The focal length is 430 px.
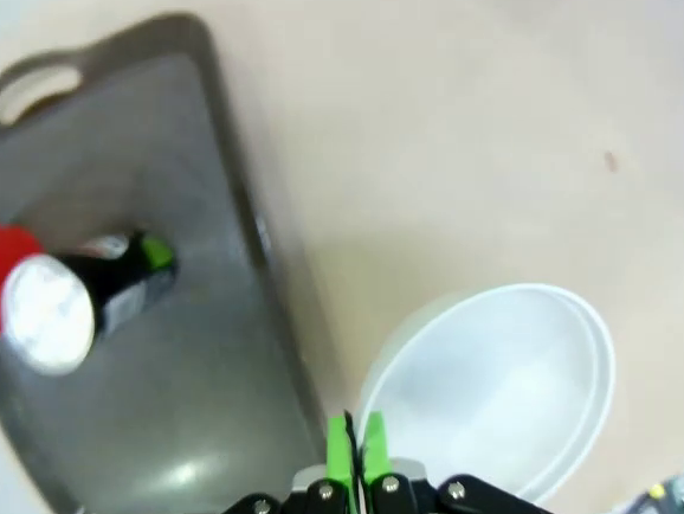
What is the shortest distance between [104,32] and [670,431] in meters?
0.61

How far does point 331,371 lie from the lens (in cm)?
29.0

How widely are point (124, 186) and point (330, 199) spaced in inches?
5.43

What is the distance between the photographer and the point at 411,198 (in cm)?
27.0

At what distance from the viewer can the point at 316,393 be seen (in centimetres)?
29.2

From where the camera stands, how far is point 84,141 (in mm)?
251

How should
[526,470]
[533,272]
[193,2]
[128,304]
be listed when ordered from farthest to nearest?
1. [533,272]
2. [193,2]
3. [128,304]
4. [526,470]

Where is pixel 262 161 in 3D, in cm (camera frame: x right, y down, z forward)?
(-5.0, -6.0, 26.3)

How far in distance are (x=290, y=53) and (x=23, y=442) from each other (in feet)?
1.25

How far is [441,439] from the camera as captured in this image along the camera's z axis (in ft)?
0.52

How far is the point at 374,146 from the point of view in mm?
264

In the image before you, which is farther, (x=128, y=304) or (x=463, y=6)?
(x=463, y=6)

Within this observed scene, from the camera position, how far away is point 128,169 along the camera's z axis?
0.26m

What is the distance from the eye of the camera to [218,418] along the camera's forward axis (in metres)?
0.29

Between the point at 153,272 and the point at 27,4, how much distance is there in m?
0.25

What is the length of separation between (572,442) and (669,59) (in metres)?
0.32

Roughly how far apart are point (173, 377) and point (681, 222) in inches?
16.63

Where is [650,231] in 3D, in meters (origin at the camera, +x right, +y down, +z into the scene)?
(0.246, -0.023, 0.281)

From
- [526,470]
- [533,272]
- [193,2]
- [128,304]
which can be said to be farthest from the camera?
[533,272]

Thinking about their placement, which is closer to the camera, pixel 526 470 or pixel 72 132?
pixel 526 470

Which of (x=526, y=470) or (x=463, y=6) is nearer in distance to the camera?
(x=526, y=470)

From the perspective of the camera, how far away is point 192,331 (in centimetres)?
27.8

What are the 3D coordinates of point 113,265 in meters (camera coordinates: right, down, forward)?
(-0.112, 0.004, 0.190)
